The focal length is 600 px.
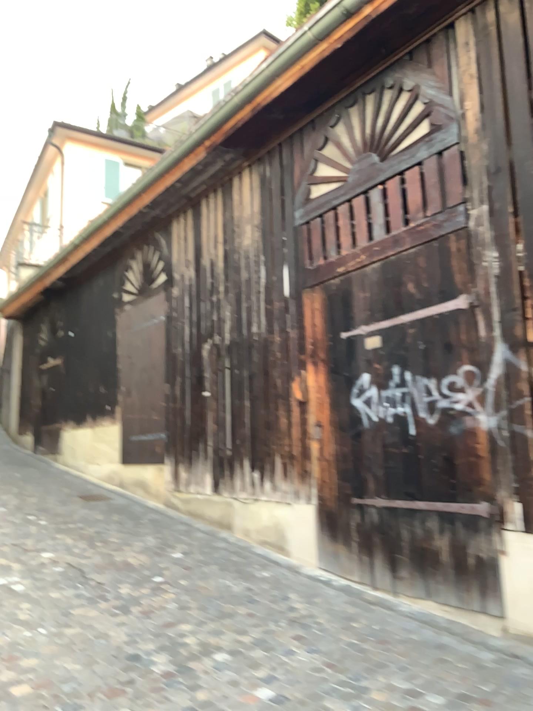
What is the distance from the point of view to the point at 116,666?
3.33m

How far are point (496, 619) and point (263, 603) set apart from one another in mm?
1606

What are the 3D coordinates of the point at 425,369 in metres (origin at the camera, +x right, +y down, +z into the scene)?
(1.15, 0.12, 4.38)

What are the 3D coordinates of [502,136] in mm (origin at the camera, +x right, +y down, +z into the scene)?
(1542, -1426, 3930)

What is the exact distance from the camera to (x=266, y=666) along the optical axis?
337 centimetres

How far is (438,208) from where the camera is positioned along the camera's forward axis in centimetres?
434

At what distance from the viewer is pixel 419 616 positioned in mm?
4156

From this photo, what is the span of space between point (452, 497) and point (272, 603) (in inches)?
60.0

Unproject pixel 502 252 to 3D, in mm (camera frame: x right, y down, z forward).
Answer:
(1520, -652, 3875)

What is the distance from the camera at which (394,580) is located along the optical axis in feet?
14.8

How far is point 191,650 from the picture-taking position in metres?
3.56

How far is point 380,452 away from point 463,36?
310 cm

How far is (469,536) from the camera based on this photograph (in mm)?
3998

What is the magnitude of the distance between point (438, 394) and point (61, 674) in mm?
2930

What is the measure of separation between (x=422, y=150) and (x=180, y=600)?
12.5ft

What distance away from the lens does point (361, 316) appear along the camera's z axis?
16.2ft

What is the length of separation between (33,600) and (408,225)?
3931 millimetres

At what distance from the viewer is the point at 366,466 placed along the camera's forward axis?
4816 mm
